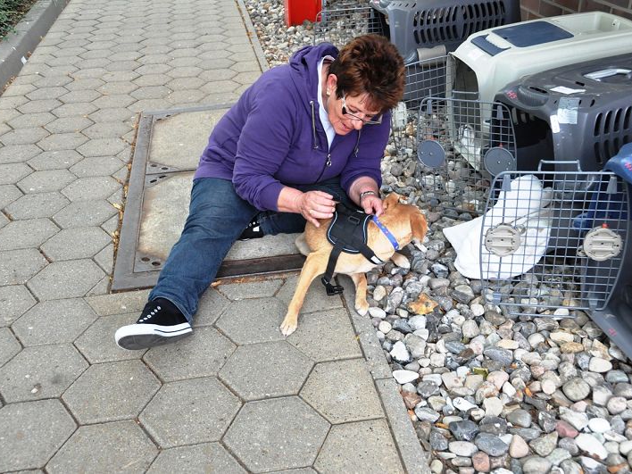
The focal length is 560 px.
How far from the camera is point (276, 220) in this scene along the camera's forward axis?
112 inches

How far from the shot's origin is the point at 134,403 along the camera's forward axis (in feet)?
6.71

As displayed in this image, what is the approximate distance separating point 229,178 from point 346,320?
0.86 m

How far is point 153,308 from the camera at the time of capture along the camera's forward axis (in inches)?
87.3

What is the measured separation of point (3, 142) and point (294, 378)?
309 cm

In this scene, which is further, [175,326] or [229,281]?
[229,281]

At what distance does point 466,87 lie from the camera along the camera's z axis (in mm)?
3453

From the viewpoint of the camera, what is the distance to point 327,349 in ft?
7.46

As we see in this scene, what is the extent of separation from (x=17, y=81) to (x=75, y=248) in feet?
9.96

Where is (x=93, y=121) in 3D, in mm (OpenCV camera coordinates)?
(-1717, -888, 4276)

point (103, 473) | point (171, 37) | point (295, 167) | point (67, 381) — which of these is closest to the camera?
point (103, 473)

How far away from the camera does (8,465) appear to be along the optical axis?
72.3 inches

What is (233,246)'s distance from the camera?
9.40 feet

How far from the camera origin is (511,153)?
2671 millimetres

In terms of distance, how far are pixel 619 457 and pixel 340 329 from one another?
1081 millimetres

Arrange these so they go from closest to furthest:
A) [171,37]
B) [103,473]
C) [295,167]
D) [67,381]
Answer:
[103,473], [67,381], [295,167], [171,37]

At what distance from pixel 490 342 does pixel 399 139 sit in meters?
1.85

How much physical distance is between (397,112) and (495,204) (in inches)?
47.3

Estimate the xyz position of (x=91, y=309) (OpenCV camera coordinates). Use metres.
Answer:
(-1.01, 0.32, 2.49)

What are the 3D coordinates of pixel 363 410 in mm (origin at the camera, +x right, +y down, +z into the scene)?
(171, 621, 2014)

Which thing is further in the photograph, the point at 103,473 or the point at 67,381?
the point at 67,381

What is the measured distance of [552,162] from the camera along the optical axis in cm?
213

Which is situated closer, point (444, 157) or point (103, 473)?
point (103, 473)
